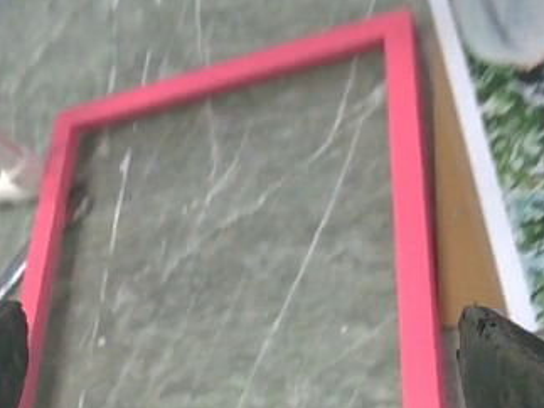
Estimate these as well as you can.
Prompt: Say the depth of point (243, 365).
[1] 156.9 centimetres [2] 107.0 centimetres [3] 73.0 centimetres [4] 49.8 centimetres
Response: [4] 49.8 centimetres

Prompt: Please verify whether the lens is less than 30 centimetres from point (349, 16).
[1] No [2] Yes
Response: [1] No

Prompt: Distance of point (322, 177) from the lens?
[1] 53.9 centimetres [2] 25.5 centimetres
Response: [1] 53.9 centimetres

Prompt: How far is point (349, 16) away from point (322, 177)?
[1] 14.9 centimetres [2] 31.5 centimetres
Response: [1] 14.9 centimetres

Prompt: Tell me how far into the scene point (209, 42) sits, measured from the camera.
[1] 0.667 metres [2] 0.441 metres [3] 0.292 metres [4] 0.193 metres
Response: [1] 0.667 metres

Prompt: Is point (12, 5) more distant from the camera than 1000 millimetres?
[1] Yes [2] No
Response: [2] No

